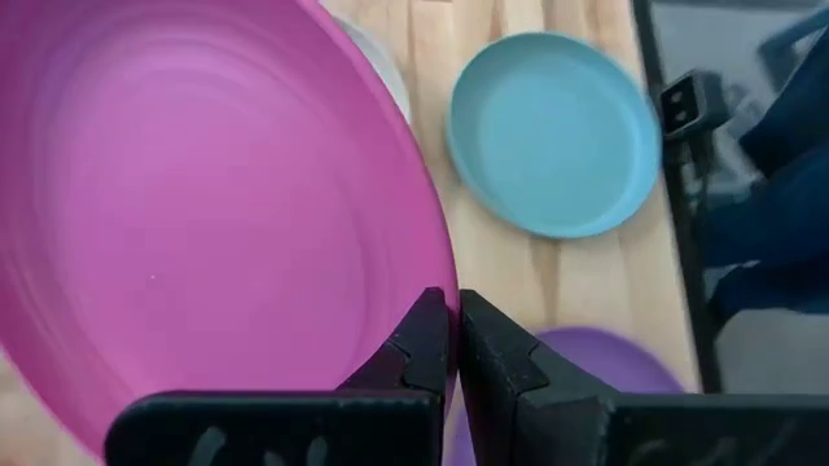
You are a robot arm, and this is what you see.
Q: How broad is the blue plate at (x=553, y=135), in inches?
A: 7.4 in
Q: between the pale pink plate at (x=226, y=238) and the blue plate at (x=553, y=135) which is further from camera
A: the blue plate
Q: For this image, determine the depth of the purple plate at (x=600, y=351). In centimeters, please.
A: 32.7 cm
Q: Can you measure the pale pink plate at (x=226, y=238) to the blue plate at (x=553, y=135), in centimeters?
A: 30.9 cm
